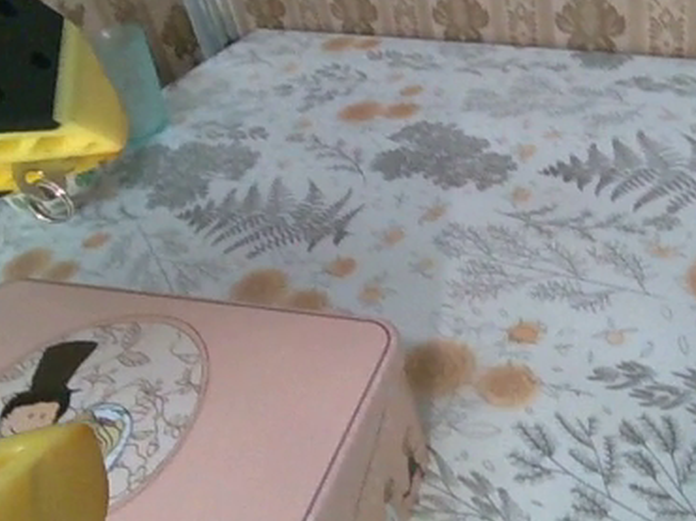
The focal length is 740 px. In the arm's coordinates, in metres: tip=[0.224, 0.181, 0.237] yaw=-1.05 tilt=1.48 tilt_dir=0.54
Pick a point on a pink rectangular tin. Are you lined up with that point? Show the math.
Pink rectangular tin: pixel (260, 433)
Spot straight below the gripper: below the picture
Error right in the picture ≈ -0.085 m
Error up in the picture ≈ 0.129 m
Picture right, in the arm's axes = (cos(yaw), sin(yaw)) = (cos(-1.05), sin(-1.05)) = (0.498, -0.867)
Picture up, in the arm's axes = (-sin(yaw), cos(yaw)) = (0.867, 0.498)
Move = error right × picture right + error up × picture up = -0.085 × (0.498, -0.867) + 0.129 × (0.867, 0.498) = (0.070, 0.138) m
Goal = tip + move = (0.224, 0.181) + (0.070, 0.138) = (0.294, 0.319) m
Length of the move = √(0.070² + 0.138²) = 0.155 m
Lined up (within 0.02 m)? 0.155 ≥ 0.02, so no
